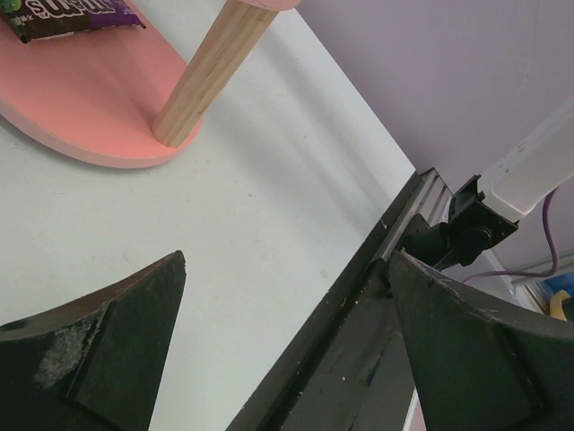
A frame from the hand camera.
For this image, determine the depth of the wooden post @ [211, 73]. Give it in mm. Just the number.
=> 244
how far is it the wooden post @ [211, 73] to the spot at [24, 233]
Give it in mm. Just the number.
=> 165
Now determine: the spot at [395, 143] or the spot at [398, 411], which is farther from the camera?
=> spot at [395, 143]
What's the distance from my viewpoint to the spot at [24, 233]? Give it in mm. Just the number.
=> 229
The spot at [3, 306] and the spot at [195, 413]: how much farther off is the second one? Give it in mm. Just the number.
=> 41
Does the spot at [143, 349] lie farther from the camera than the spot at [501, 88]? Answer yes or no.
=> No.
